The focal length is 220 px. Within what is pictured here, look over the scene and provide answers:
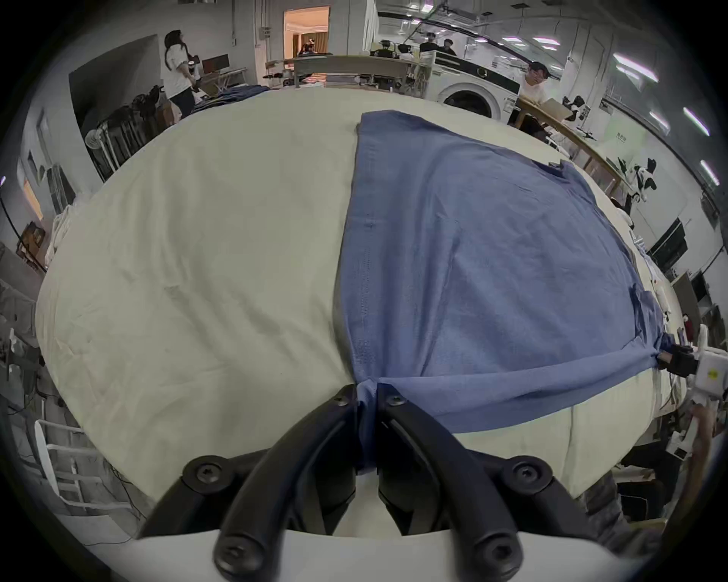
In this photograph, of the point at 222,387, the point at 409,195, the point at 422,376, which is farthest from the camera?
the point at 409,195

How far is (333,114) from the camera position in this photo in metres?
0.337

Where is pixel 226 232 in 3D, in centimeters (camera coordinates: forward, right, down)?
(15.7, -11.8, -5.1)

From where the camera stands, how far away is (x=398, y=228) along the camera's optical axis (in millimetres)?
175

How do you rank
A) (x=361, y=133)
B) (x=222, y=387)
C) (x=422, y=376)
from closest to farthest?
(x=222, y=387), (x=422, y=376), (x=361, y=133)

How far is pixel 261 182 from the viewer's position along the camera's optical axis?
0.639 feet

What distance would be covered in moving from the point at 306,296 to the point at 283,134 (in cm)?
29.4

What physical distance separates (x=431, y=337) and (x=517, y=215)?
201 millimetres

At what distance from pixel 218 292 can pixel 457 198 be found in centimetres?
24.3

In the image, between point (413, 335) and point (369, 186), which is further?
point (369, 186)

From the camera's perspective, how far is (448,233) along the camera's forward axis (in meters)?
0.179

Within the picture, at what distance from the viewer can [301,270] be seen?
14.8 cm

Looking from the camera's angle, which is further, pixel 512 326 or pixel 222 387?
pixel 512 326

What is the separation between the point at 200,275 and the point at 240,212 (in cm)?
7.2

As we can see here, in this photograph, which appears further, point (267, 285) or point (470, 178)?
point (470, 178)

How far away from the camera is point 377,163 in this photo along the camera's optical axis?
22.5 cm

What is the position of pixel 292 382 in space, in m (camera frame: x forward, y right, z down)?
(0.122, -0.045, 0.056)

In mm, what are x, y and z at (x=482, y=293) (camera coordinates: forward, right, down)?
(170, 102, 1)

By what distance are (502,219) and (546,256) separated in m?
0.067

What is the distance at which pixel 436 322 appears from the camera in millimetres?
157

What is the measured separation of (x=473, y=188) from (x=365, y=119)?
0.205 metres

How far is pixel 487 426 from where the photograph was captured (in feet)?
0.445

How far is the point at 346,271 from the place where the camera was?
154mm
